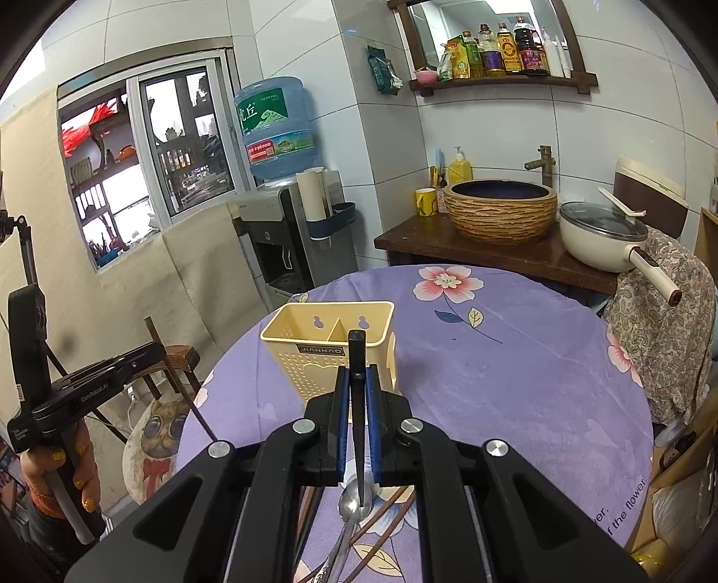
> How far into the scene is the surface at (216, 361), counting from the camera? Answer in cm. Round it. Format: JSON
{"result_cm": 110}
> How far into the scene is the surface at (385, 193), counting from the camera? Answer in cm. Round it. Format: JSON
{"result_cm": 95}
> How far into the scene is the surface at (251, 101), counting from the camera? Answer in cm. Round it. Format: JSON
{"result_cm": 69}
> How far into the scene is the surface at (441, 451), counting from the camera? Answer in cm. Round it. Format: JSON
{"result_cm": 6}
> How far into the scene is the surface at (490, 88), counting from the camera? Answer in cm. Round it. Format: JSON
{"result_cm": 73}
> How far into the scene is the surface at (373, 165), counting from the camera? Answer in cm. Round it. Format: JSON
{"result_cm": 87}
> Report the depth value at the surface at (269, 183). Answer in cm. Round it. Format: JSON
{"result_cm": 91}
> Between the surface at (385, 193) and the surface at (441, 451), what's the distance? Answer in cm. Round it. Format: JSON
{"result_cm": 99}
